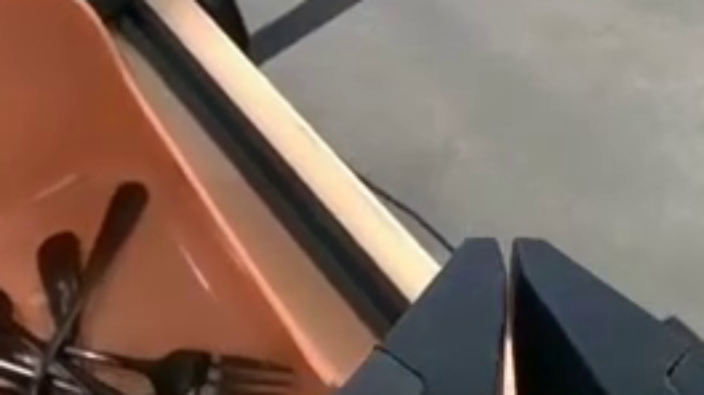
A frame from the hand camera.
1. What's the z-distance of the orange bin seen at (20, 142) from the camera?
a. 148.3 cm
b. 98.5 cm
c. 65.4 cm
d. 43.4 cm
d. 43.4 cm
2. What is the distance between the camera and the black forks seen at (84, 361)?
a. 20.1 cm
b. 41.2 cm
b. 41.2 cm
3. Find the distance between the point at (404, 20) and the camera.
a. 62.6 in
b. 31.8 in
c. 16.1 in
a. 62.6 in
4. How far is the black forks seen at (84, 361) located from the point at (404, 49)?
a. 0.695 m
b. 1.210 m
b. 1.210 m
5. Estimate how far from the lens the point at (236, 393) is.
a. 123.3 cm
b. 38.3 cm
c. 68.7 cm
b. 38.3 cm
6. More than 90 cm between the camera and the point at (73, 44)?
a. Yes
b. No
b. No
